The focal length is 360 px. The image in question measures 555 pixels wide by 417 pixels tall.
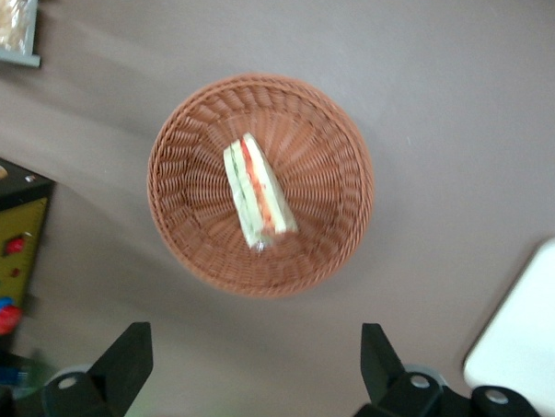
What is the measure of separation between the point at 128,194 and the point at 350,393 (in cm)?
48.3

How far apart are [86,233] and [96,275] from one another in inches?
2.80

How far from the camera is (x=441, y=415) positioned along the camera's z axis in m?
0.095

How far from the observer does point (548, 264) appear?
512mm

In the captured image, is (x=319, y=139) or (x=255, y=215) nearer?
(x=255, y=215)

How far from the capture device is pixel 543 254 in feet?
1.664

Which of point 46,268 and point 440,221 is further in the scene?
point 46,268

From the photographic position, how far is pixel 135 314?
58.3 centimetres

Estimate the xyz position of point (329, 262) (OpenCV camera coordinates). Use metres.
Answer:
(0.070, 0.074, 0.481)

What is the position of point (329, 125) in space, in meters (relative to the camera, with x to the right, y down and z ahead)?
(0.066, -0.104, 0.450)

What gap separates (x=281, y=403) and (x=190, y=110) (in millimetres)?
500

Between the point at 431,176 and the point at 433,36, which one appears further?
the point at 431,176

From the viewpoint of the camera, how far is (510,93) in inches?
18.10

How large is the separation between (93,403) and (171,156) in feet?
1.337

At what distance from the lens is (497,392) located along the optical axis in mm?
93

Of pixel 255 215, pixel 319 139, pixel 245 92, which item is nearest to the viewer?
pixel 255 215

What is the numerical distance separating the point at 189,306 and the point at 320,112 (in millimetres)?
363

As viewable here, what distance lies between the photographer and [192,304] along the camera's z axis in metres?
0.572

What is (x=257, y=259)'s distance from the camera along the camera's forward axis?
1.717ft

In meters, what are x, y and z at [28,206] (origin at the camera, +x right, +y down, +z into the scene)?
(-0.339, -0.002, 0.492)

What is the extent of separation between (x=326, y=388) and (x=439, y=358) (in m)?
0.193

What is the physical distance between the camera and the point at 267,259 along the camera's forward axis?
0.522m

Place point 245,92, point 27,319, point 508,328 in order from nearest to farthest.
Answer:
point 245,92
point 508,328
point 27,319
